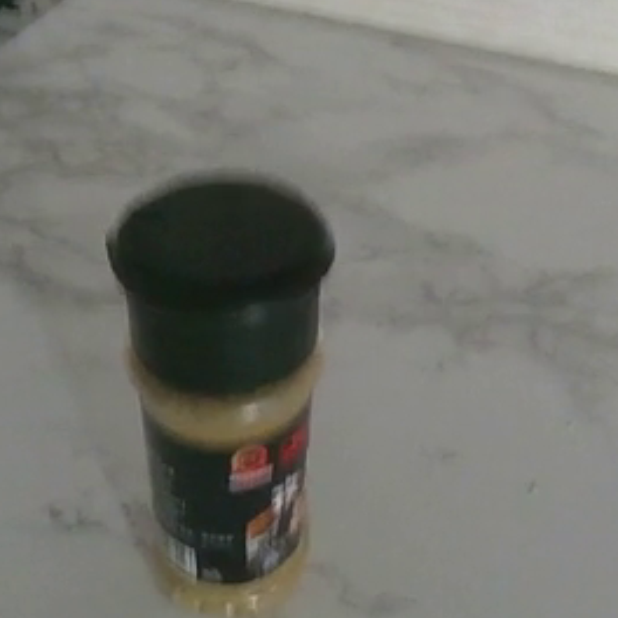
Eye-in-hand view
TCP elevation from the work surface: 13 cm
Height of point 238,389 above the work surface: 8 cm
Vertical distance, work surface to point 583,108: 0 cm
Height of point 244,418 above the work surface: 7 cm
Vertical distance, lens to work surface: 21 cm
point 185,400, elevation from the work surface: 8 cm
